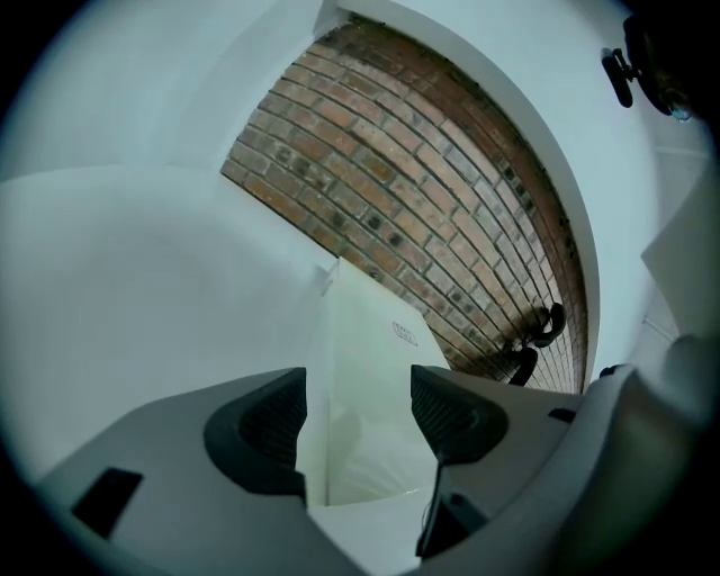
Comparing how far the surface at <281, 284> and the surface at <452, 162> are from the camera, the farther is the surface at <452, 162>.
Comparing how far the surface at <217, 287> and the surface at <334, 226> are from the camera, the farther is the surface at <334, 226>.
Comparing how far the surface at <241, 273> and the surface at <467, 239> are from the camera, the farther is the surface at <467, 239>.
The surface at <467, 239> and the surface at <452, 162> are 246 mm apart.
In this image, the depth of the surface at <443, 329> is roughly 635 mm.
distance from the surface at <217, 287> to the surface at <281, 284> is roughly 106 mm
